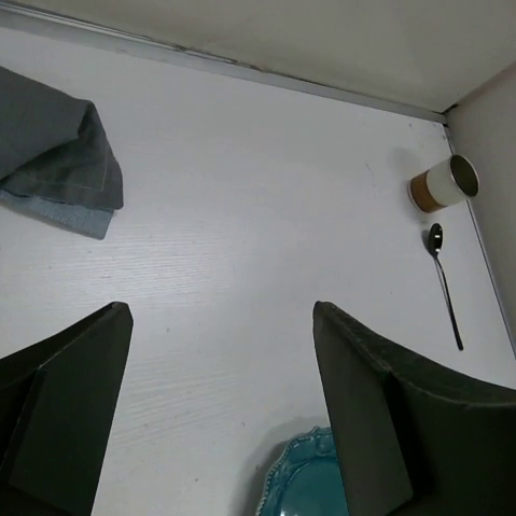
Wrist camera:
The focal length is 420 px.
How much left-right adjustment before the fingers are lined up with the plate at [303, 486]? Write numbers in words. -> Right by eight centimetres.
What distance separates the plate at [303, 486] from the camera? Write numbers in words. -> Forty-five centimetres.
